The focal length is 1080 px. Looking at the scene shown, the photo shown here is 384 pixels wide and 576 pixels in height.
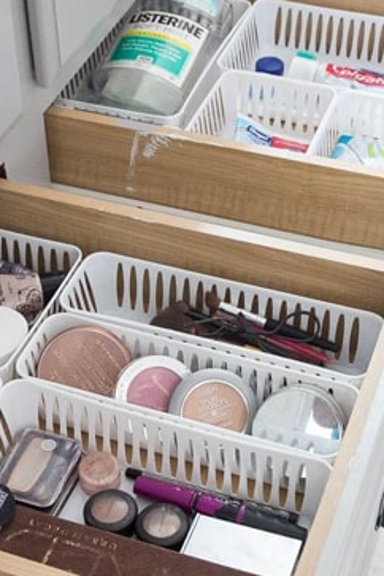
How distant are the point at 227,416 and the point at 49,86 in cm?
40

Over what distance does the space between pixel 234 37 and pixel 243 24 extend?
3 centimetres

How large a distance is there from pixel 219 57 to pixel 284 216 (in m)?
0.26

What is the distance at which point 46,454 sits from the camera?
0.89 meters

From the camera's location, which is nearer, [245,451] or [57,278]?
[245,451]

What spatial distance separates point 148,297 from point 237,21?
451 mm

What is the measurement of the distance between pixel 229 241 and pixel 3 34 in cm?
27

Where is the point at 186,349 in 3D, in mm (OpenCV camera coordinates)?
(-5, 55, 952)

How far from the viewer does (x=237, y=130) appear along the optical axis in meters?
1.19

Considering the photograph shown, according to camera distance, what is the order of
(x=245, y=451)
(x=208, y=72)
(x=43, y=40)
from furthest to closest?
(x=208, y=72) > (x=43, y=40) > (x=245, y=451)

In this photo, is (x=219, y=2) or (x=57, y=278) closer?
(x=57, y=278)

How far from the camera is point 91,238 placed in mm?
1033

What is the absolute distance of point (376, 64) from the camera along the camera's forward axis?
1.37 m

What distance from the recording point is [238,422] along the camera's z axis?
91 centimetres

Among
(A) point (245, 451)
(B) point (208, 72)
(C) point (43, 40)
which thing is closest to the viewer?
(A) point (245, 451)

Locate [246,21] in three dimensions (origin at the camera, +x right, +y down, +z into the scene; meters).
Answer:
(0.07, -0.32, 1.30)

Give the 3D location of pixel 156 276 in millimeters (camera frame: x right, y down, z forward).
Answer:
(-34, -10, 1021)

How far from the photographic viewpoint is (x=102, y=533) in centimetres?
82

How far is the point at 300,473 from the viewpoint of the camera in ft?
2.80

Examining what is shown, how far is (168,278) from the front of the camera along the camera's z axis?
1.02 meters

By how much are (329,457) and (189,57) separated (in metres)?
0.54

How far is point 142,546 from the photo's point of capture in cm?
80
